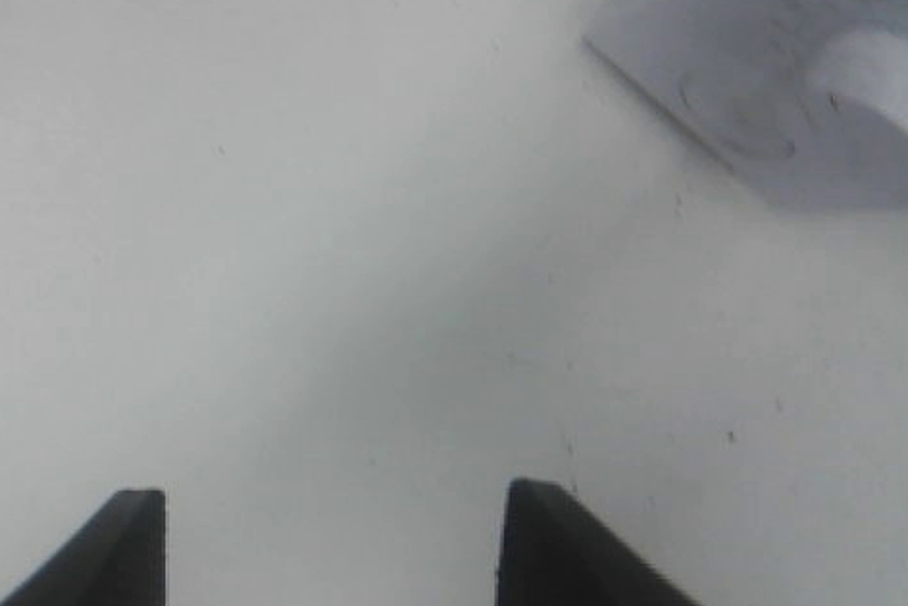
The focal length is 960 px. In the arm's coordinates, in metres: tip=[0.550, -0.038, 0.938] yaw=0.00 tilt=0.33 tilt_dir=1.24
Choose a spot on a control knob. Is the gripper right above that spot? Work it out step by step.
Control knob: pixel (882, 83)
Where the gripper would land: (254, 372)
Error right in the image: about 0.124 m
Error up in the image: about 0.074 m
Image right, in the arm's axes = (cos(yaw), sin(yaw)) = (cos(0.00), sin(0.00)) = (1.000, 0.000)
Image up, in the arm's axes = (-sin(yaw), cos(yaw)) = (0.000, 1.000)
Move = error right * image right + error up * image up = 0.124 * (1.000, 0.000) + 0.074 * (0.000, 1.000) = (0.124, 0.074) m
New position = tip + move = (0.550, -0.038) + (0.124, 0.074) = (0.674, 0.036) m
Length of the move = sqrt(0.124^2 + 0.074^2) = 0.144 m
Lined up (within 0.02 m)? 0.144 >= 0.02, so no
